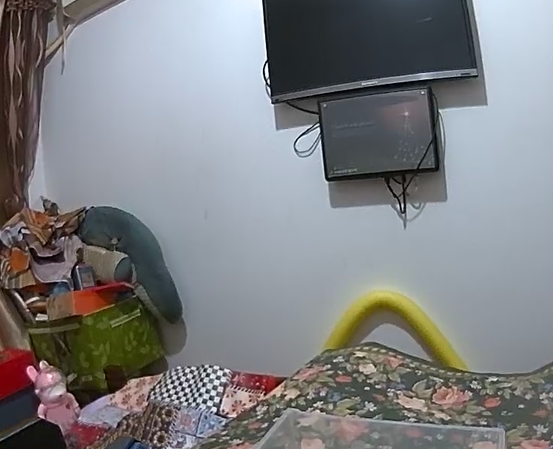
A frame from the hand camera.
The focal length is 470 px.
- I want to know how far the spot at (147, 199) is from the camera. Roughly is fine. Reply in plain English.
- In this image, the depth of the spot at (147, 199) is roughly 2.0 m.
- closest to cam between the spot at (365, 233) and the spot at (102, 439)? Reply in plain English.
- Between the spot at (365, 233) and the spot at (102, 439), the one closer to the camera is the spot at (102, 439).
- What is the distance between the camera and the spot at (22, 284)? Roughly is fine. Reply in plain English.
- Seen from the camera, the spot at (22, 284) lies at a depth of 1.8 m.
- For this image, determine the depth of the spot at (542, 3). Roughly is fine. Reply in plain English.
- The spot at (542, 3) appears at a camera distance of 1.3 m.
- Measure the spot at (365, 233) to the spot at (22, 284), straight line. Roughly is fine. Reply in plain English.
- The spot at (22, 284) lies at a distance from the spot at (365, 233) of about 1.4 m.
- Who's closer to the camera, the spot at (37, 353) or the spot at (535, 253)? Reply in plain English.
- Between the spot at (535, 253) and the spot at (37, 353), the nearer to the camera turns out to be the spot at (535, 253).
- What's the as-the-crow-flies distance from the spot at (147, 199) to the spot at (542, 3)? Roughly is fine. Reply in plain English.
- A straight line from the spot at (147, 199) to the spot at (542, 3) would be 1.7 m long.
